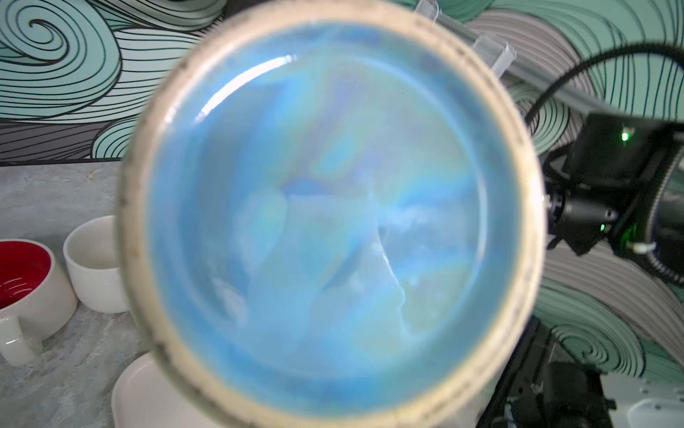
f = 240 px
Prompt: In three-dimensional space, how far apart are the spot at (511, 60) and the spot at (105, 79)?
Response: 0.822 metres

Prompt: the depth at the spot at (531, 76)?
Response: 0.545 metres

Prompt: Compute the depth difference, the spot at (511, 60) minus the spot at (105, 79).
Response: 0.121 metres

Prompt: Measure how far the spot at (531, 76) and the spot at (547, 295) are from each other.
Response: 0.493 metres

Prompt: Is the distance from the camera to the spot at (547, 295) smaller than the distance from the camera to the spot at (93, 376)? Reply YES or NO.
Response: NO

Prompt: Nearer to camera: the spot at (63, 179), or the spot at (576, 15)?
Response: the spot at (63, 179)

